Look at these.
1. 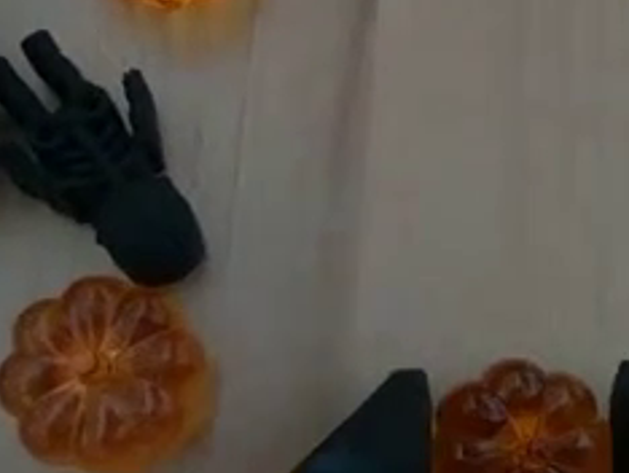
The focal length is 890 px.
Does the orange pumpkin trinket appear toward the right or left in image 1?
left
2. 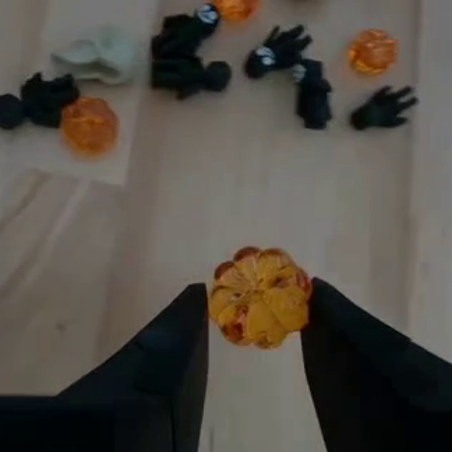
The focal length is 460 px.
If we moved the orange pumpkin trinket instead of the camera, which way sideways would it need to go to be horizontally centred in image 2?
right
